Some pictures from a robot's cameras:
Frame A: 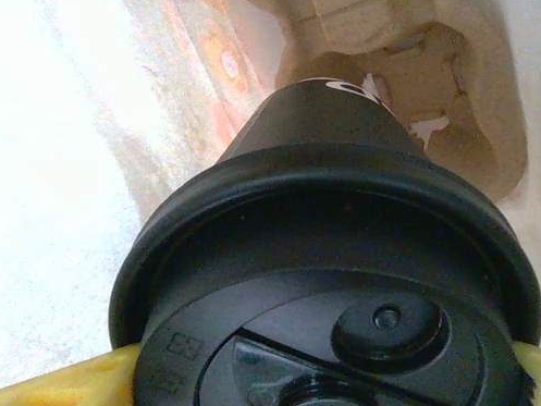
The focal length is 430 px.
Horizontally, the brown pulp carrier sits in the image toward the right.
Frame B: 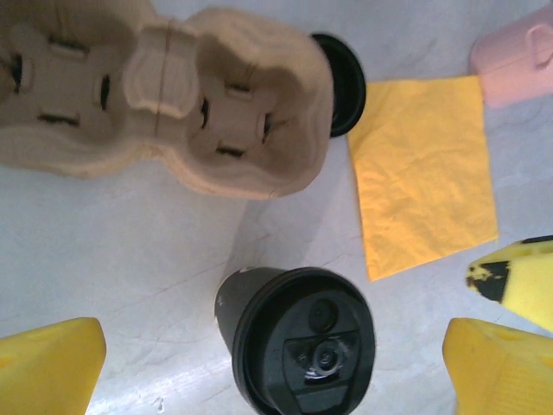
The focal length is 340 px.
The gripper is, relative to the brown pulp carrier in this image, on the right.
